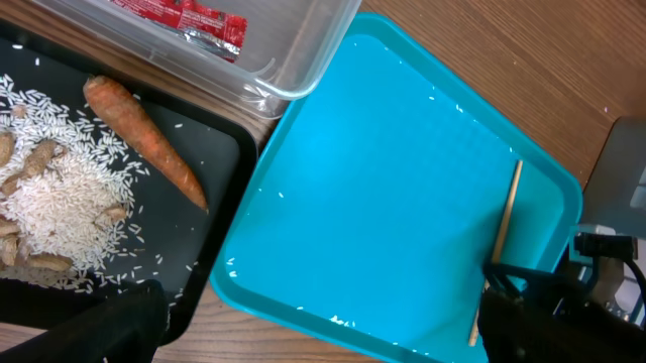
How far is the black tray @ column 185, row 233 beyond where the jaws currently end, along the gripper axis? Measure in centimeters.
approximately 16.4 cm
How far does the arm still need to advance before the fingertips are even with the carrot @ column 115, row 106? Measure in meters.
approximately 0.162 m
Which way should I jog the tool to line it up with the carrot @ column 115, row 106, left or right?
left
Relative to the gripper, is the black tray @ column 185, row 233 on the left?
yes
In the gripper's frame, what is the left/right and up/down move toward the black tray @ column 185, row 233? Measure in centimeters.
12.1 cm to the left; 9.2 cm down
